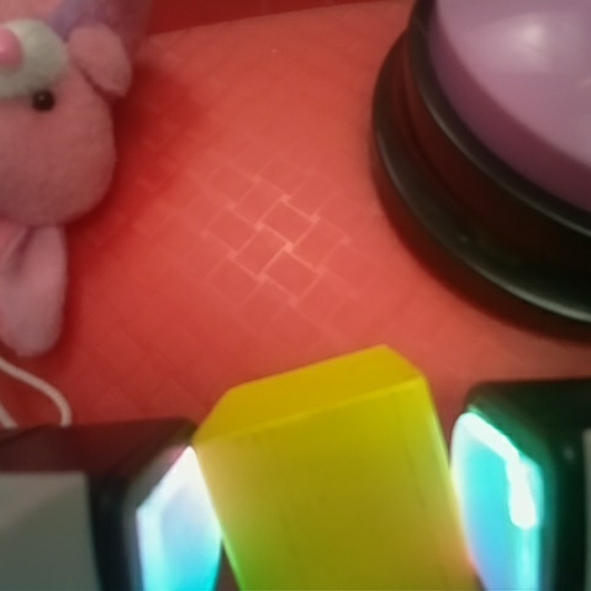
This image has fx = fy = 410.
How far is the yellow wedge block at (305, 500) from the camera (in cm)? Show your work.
Physical size ≈ 2.7 cm
Edges: (221, 524), (447, 461)
Size in pixels = √((447 − 221)² + (524 − 461)²) = 235 px
Distance = focal length × physical size / size in pixels = 410 × 2.7 / 235 = 4.7 cm
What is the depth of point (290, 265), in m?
0.08
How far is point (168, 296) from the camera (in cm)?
8.1
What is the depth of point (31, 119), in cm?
6.7
